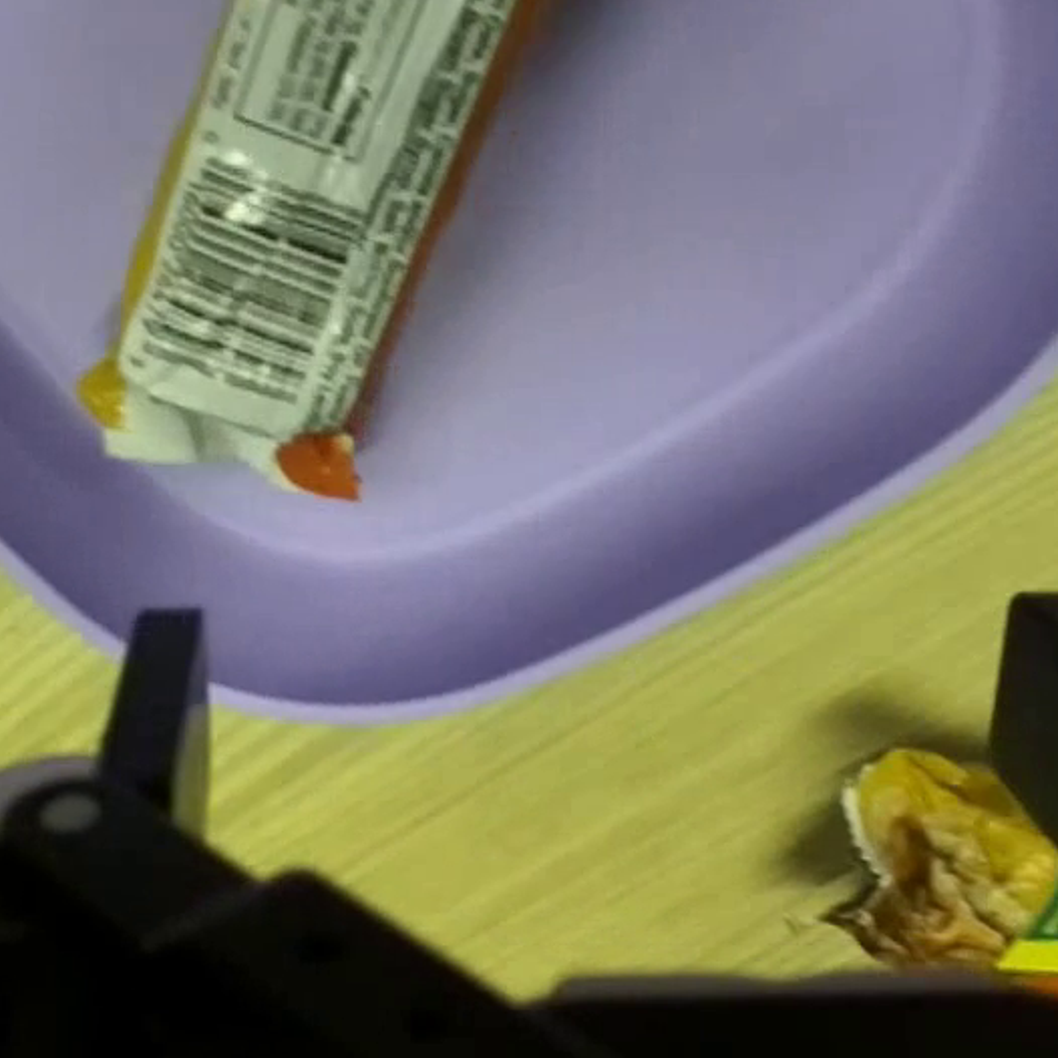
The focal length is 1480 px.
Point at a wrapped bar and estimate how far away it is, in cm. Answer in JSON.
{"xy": [346, 127], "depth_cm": 19.8}
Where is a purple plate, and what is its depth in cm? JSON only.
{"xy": [755, 188], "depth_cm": 22.4}
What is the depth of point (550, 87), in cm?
22.1
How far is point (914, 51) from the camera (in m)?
0.21
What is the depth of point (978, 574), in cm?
25.1
